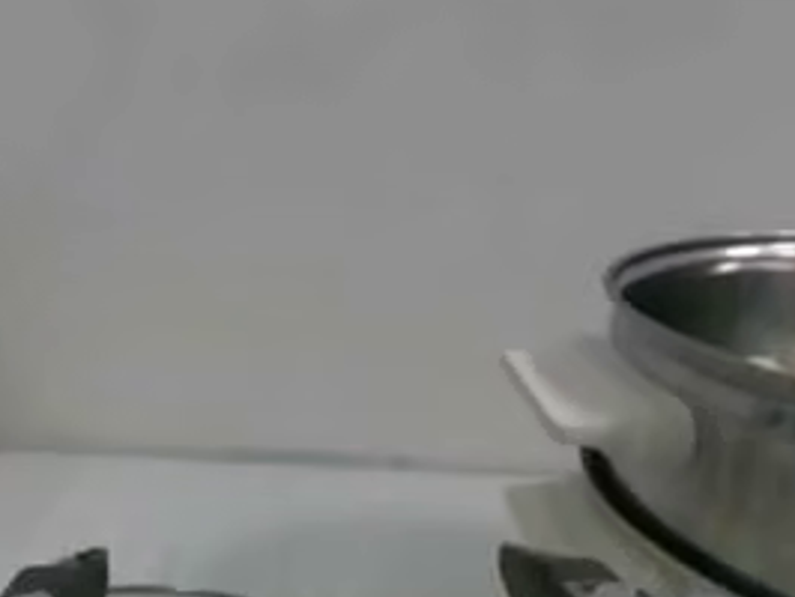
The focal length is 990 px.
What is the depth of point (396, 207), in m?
0.687
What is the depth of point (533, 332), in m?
0.701
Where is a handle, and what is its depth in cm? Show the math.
Position in the image: (602, 410)
Opposite edges: (515, 386), (679, 400)
Apparent span = √((679 − 515)² + (400 − 386)²) = 165 px
True span ≈ 5.6 cm
Distance from the camera = focal length × true span / apparent span = 990 × 5.6 / 165 = 33.6 cm
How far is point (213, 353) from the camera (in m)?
0.734
